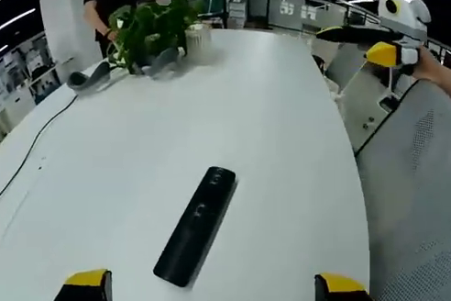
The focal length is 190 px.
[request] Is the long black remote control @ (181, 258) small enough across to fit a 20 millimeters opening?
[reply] no
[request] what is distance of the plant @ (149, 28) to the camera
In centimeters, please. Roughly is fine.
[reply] approx. 43 centimeters
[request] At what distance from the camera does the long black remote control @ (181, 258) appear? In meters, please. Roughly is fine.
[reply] approx. 0.19 meters
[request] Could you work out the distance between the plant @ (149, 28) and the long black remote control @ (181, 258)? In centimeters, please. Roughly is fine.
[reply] approx. 60 centimeters
